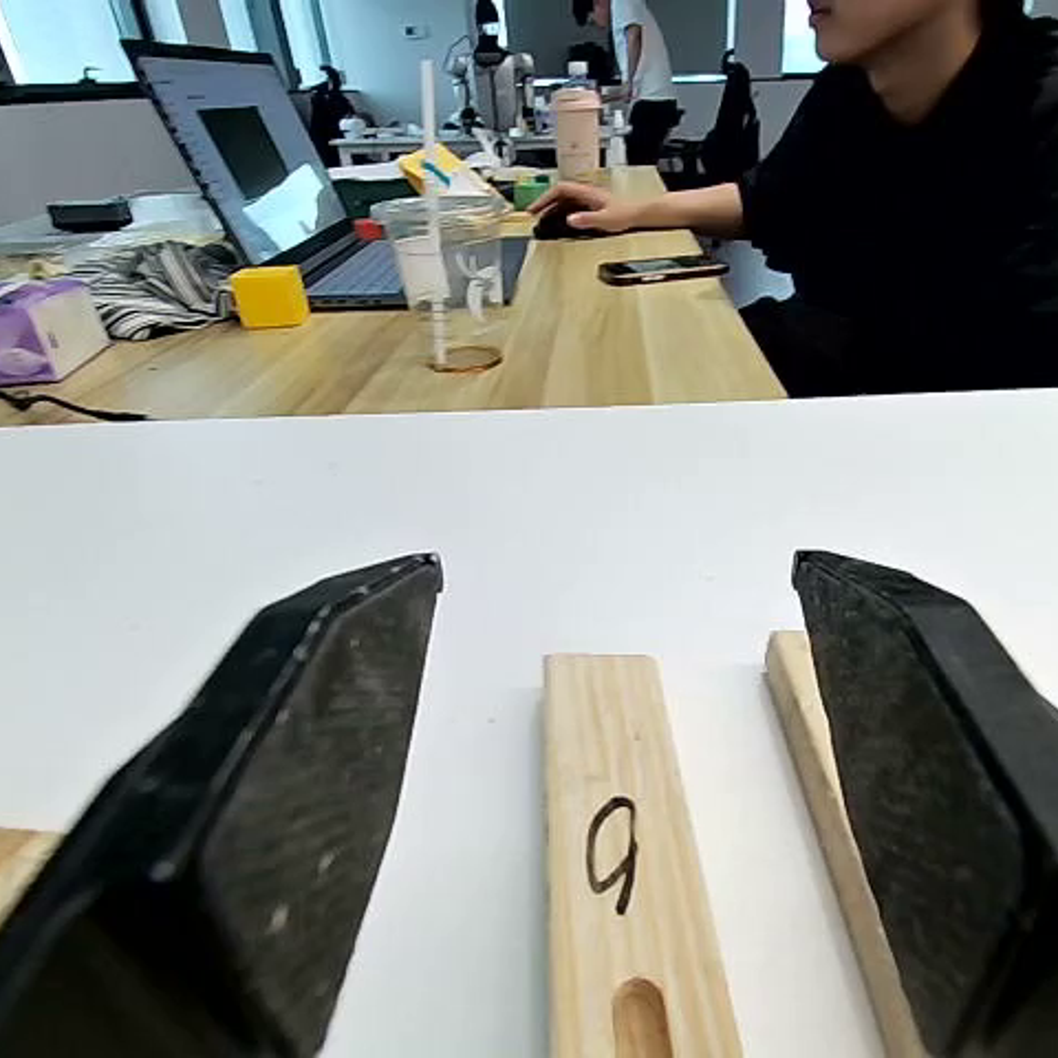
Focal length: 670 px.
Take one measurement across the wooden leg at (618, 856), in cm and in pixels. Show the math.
Physical size ≈ 3.5 cm
Edges: (547, 857), (696, 855)
Apparent size = sqrt((696 - 547)^2 + (857 - 855)^2) = 149 px
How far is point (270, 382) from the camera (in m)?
0.542
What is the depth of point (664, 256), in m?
0.921
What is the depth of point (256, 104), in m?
0.788
